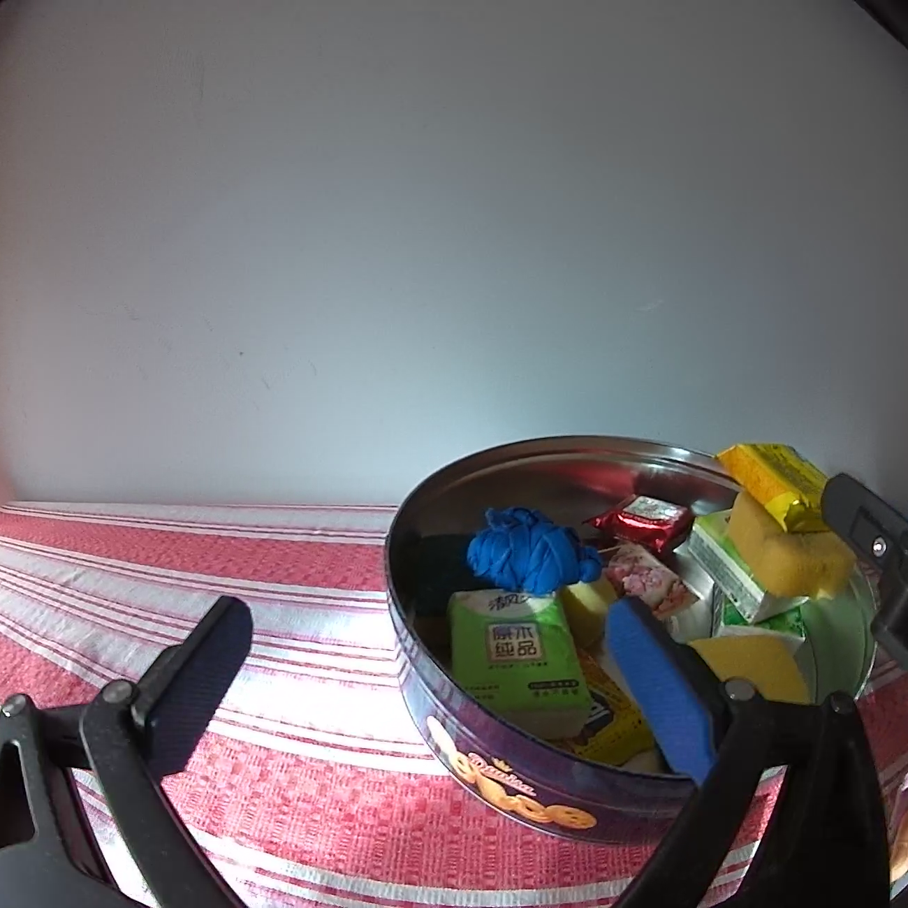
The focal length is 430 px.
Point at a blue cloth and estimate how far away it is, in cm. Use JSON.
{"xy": [523, 553], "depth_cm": 19.6}
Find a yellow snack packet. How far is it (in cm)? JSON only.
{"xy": [775, 474], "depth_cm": 15.4}
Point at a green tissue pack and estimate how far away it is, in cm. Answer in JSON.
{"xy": [515, 660], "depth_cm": 16.6}
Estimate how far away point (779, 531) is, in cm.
14.6
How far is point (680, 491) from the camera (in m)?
0.266
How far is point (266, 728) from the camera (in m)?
0.178
